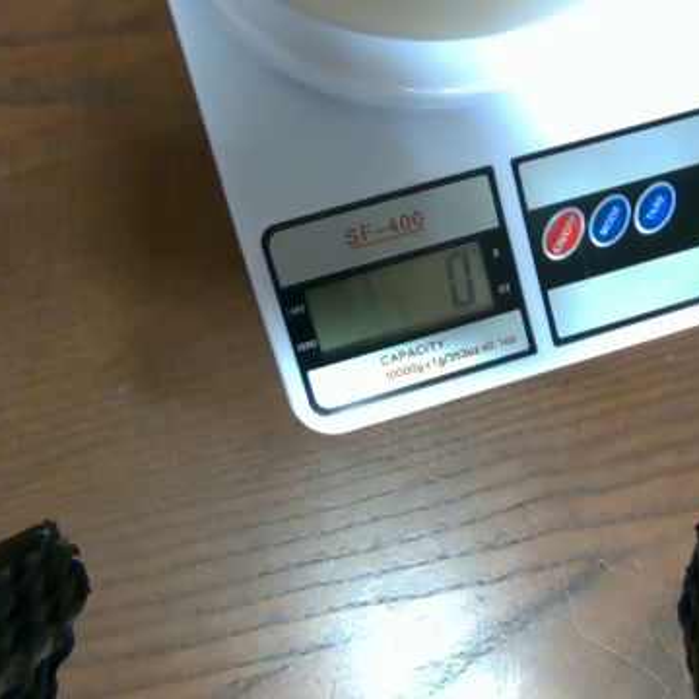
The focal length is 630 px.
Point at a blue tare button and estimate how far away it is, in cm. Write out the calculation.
Pixel: (657, 204)
Edge pixels: (655, 183), (655, 232)
Size in the image = 232 - 183 = 49 px
True size ~ 1.4 cm
Distance from the camera = focal length * true size / size in the image = 630 * 1.4 / 49 = 18.0 cm
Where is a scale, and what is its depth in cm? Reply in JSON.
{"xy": [492, 185], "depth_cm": 17.9}
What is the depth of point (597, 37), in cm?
18.0
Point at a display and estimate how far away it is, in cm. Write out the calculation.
Pixel: (393, 301)
Edge pixels: (312, 324), (486, 275)
Size in the image = sqrt((486 - 312)**2 + (324 - 275)**2) = 181 px
True size ~ 5.2 cm
Distance from the camera = focal length * true size / size in the image = 630 * 5.2 / 181 = 18.1 cm
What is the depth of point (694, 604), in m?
0.094
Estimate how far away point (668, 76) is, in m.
0.182
